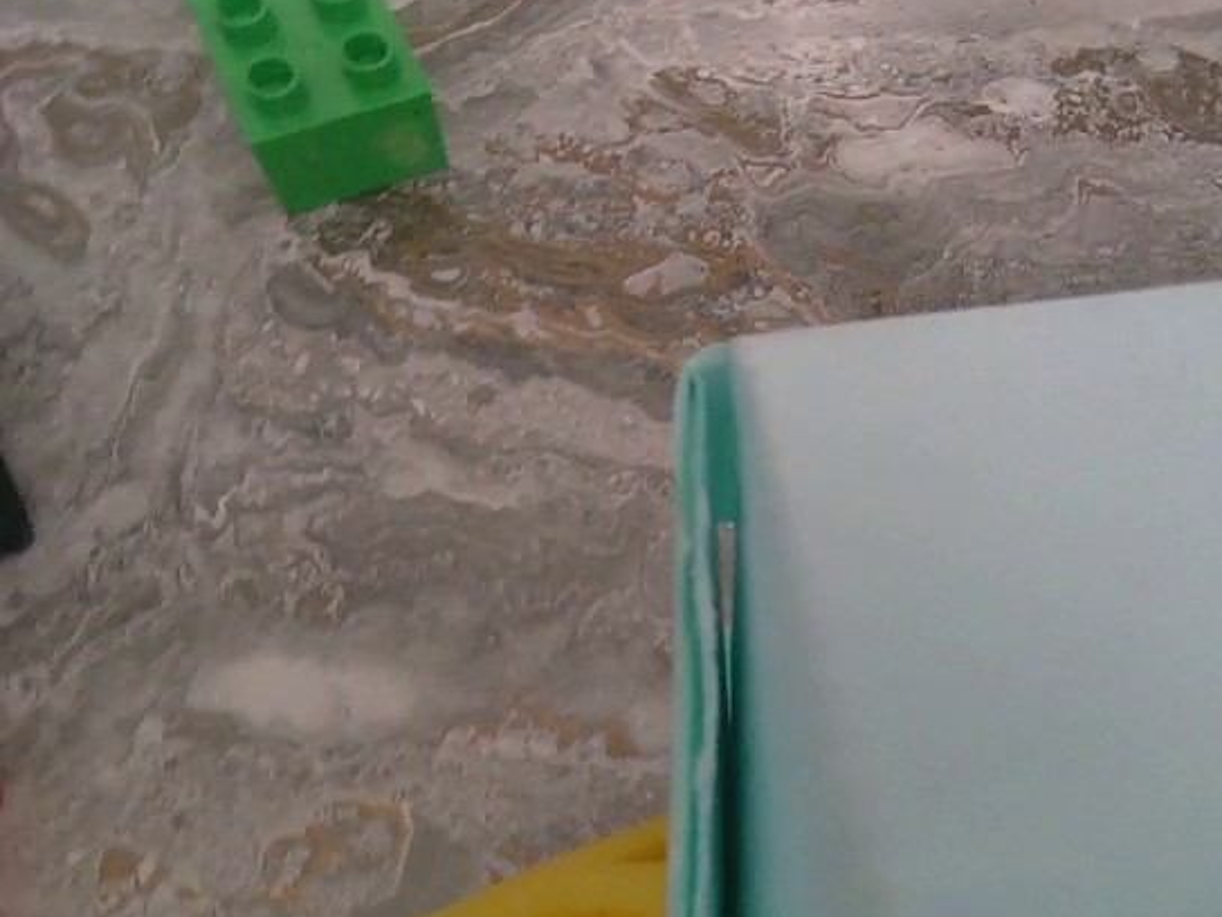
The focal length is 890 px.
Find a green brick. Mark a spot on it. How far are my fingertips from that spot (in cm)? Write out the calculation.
Where the fingertips would meet: at (742, 861), depth: about 9.3 cm
Green brick: at (315, 77), depth: about 15.1 cm
Forward = object depth - fingertip depth = 15.1 - 9.3 = 5.8 cm
Right of the fingertips: about -7.3 cm
Down from the fingertips: about -11.3 cm
Straight-line distance = sqrt(forward^2 + right^2 + down^2) = sqrt(5.8^2 + (-7.3)^2 + (-11.3)^2) = 14.6 cm
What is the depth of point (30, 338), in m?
0.149
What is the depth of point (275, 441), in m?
0.149
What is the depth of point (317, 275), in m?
0.160
